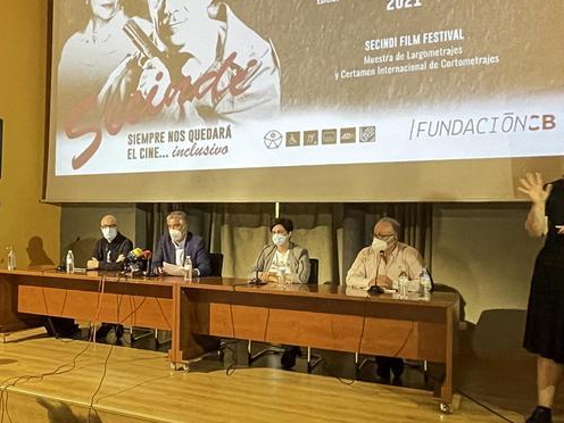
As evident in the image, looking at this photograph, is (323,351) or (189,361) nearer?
(189,361)

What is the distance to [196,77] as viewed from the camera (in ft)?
19.0

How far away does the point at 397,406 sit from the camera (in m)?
3.88

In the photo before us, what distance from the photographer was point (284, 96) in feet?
18.1

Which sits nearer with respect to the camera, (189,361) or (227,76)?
(189,361)

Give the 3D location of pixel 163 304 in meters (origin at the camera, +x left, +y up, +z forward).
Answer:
(0.84, -0.66, 4.59)

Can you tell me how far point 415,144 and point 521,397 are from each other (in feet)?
6.12

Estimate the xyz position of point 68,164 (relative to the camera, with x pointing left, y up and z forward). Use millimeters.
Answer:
(2166, 486, 6464)

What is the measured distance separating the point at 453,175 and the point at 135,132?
276cm

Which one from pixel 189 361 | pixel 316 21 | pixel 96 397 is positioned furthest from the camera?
pixel 316 21

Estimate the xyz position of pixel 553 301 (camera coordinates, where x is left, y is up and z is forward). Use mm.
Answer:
(-1273, -444, 3580)

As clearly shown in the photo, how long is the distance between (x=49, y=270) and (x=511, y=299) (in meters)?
3.59

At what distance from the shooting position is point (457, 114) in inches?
198

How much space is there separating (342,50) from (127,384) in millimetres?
3037

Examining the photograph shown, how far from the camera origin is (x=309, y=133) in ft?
18.0

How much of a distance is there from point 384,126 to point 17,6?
4271mm

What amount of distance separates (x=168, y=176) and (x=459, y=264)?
250 cm

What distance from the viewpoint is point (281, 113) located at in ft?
18.2

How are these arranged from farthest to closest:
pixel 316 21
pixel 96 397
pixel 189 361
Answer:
pixel 316 21 → pixel 189 361 → pixel 96 397

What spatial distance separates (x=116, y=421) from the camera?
3300 millimetres

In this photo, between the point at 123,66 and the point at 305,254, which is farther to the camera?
the point at 123,66

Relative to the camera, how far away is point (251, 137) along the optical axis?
564cm

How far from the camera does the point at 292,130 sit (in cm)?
552
